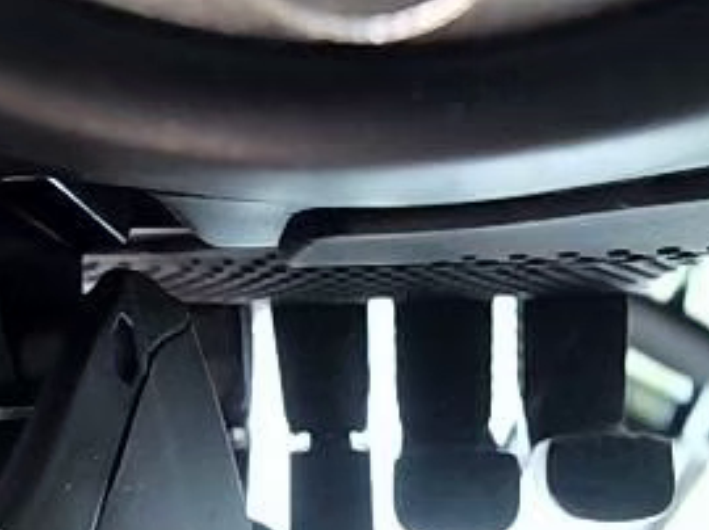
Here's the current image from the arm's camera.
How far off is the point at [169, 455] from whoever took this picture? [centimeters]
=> 6.8 cm
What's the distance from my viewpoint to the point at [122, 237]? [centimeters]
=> 7.0 cm
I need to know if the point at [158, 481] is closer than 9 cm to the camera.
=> yes
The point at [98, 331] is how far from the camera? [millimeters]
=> 61 mm
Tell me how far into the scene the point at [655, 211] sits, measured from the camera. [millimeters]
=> 67 mm
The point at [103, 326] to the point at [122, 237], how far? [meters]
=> 0.011 m
